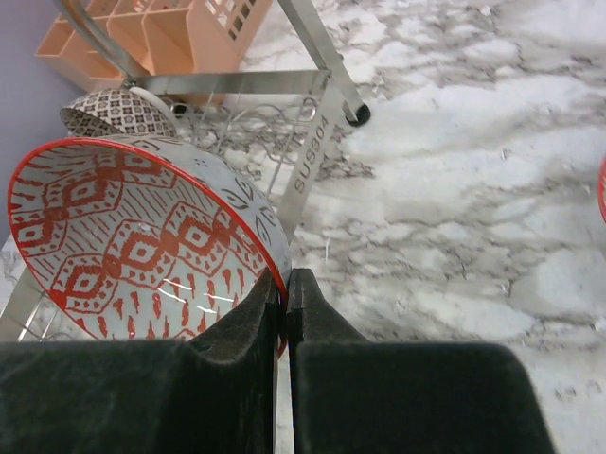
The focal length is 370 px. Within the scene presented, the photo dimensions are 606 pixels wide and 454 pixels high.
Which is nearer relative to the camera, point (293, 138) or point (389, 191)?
point (389, 191)

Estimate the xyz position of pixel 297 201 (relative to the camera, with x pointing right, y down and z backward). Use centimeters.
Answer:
(-0.5, -2.0, -27.9)

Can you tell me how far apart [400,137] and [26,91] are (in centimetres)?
60.0

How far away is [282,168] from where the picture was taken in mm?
378

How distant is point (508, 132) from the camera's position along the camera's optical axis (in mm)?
287

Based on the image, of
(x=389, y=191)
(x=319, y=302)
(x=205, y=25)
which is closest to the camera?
(x=319, y=302)

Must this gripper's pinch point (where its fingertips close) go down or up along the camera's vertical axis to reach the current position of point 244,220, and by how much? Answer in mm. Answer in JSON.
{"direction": "up", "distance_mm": 21}

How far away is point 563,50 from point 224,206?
0.320 metres

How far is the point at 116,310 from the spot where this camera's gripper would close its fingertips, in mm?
86

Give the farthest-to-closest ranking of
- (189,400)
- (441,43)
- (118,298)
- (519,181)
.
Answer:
(441,43), (519,181), (118,298), (189,400)

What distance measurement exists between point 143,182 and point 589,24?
1.148ft

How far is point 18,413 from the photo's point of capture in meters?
0.031

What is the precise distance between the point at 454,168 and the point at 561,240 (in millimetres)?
92

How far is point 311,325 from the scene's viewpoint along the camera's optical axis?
0.087 m

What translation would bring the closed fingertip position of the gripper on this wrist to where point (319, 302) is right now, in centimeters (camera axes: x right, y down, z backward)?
(1.1, 0.2, 4.5)

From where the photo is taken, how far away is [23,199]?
0.142m

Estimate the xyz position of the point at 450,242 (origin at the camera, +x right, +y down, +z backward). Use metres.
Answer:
(0.109, 0.010, -0.278)

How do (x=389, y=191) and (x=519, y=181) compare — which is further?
(x=389, y=191)

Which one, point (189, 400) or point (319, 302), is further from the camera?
point (319, 302)

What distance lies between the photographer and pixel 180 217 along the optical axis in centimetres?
16.4

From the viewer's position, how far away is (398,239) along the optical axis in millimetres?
297

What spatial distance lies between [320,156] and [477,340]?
0.173m

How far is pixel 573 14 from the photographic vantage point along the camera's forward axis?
0.978ft

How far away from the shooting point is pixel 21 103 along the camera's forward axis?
58.3 cm

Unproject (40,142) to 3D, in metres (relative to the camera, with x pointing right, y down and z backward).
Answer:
(-0.443, -0.145, -0.616)

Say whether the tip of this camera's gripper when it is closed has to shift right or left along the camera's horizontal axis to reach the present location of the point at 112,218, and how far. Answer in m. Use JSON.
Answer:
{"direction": "left", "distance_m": 0.078}

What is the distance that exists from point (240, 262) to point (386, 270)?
0.521 ft
